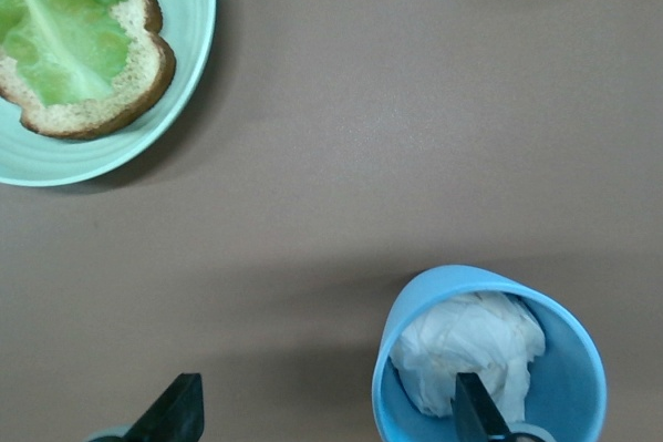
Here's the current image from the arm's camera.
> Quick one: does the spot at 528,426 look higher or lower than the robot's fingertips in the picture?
Lower.
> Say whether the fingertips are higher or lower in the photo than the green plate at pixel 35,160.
Lower.
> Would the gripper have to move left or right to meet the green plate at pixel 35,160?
Left.
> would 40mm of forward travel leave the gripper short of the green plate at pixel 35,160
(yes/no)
Yes.
